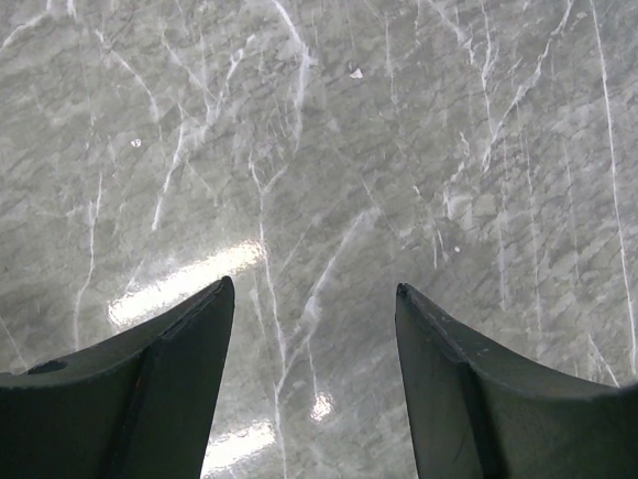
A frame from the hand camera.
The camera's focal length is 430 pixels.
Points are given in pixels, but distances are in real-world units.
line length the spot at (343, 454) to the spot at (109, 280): 0.21 m
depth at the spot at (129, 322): 0.31 m
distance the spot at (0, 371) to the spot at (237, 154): 0.23 m
